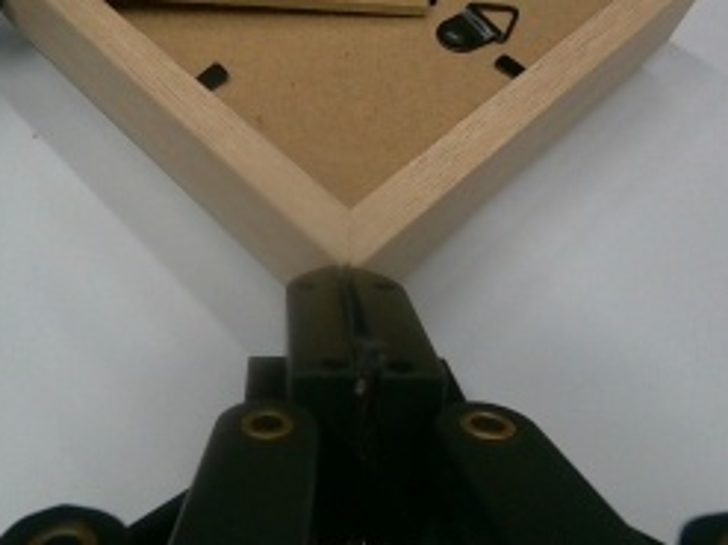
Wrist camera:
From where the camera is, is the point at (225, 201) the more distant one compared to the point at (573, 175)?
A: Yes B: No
B
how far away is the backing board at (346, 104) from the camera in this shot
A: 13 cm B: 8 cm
A
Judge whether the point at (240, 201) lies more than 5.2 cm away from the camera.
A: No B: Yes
B
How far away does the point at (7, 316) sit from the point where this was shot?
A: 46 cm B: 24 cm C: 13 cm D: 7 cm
C
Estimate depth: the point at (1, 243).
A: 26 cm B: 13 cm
B
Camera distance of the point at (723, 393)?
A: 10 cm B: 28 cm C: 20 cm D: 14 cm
D
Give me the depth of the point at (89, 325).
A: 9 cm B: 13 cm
B
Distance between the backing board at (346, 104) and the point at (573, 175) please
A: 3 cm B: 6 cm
B
